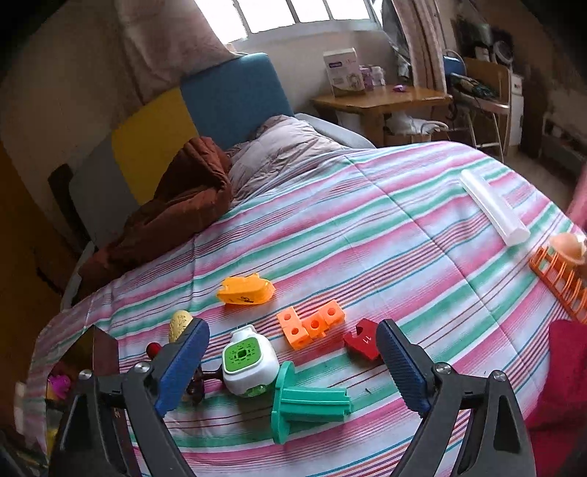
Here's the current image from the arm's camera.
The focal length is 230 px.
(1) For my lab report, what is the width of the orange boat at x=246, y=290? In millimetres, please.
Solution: 35 millimetres.
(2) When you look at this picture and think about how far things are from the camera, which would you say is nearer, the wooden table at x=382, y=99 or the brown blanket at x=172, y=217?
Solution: The brown blanket.
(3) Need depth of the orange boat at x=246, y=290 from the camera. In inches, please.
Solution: 10.0 inches.
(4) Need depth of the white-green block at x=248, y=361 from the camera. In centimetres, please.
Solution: 17.4 centimetres.
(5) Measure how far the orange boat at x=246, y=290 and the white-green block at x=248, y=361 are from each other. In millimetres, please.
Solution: 95 millimetres.
